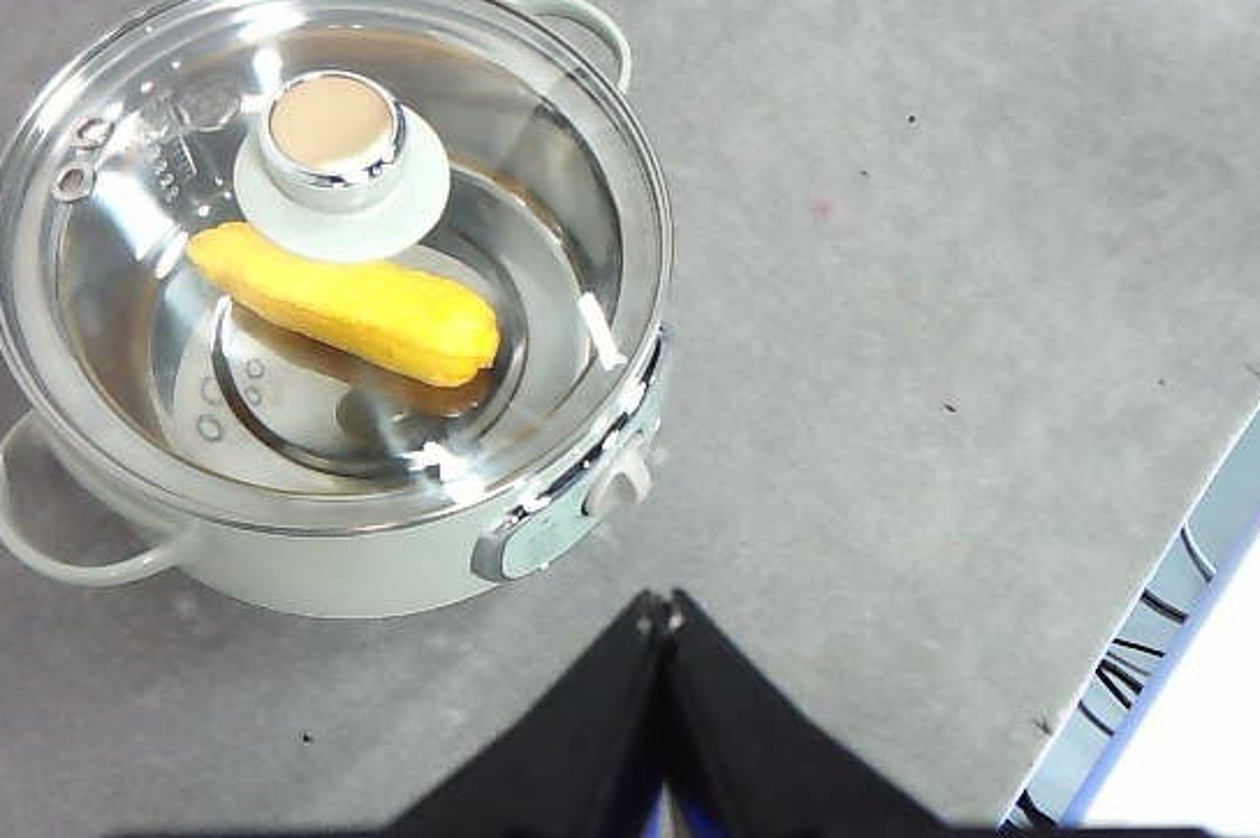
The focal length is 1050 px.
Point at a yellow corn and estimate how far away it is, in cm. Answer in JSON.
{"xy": [408, 320], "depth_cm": 42.5}
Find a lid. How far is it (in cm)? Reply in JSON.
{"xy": [466, 133], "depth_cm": 46.9}
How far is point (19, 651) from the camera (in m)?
0.444
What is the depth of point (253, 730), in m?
0.444
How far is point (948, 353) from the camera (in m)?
0.559
